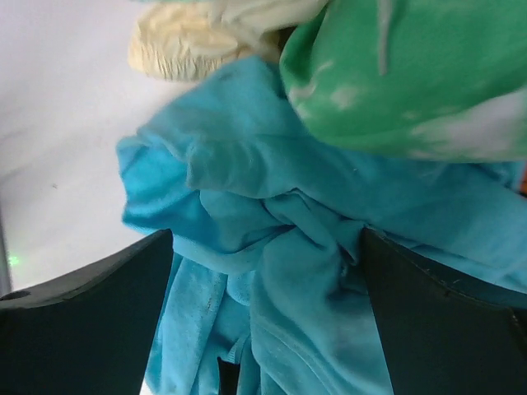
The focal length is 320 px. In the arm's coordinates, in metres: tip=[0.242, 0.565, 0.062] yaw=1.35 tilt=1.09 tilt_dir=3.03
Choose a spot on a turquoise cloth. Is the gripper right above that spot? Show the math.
Turquoise cloth: at (248, 206)
Spot straight below the gripper: (264, 236)
Offset right in the picture: about -0.004 m
Offset up in the picture: about 0.011 m
Picture right, in the arm's axes = (cos(yaw), sin(yaw)) = (cos(1.35), sin(1.35)) = (0.219, 0.976)
Picture up, in the arm's axes = (-sin(yaw), cos(yaw)) = (-0.976, 0.219)
Move = offset right * picture right + offset up * picture up = -0.004 * (0.219, 0.976) + 0.011 * (-0.976, 0.219) = (-0.012, -0.001) m
New position = tip + move = (0.242, 0.565) + (-0.012, -0.001) = (0.230, 0.564) m
Length of the move = sqrt((-0.012)^2 + (-0.001)^2) = 0.012 m
Lined up (within 0.02 m)? 0.012 < 0.02, so yes
